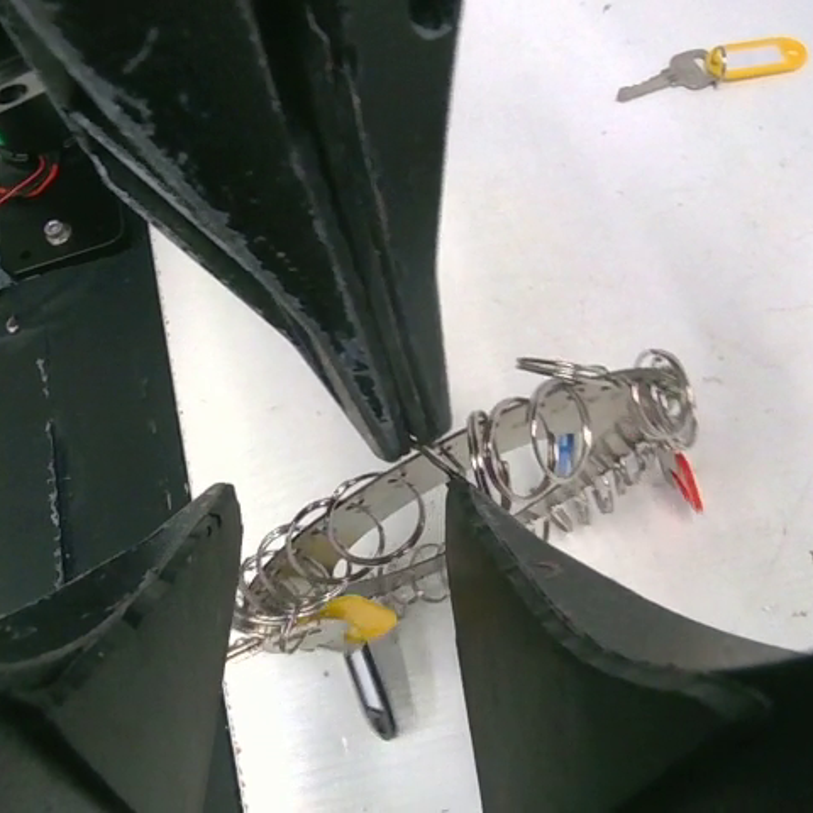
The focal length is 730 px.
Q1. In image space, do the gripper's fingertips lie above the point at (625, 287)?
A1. No

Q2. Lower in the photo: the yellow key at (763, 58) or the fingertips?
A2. The fingertips

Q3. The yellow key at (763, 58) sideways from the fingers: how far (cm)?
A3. Right: 21.3 centimetres

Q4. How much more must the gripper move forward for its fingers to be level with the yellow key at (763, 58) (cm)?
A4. 29.3 centimetres

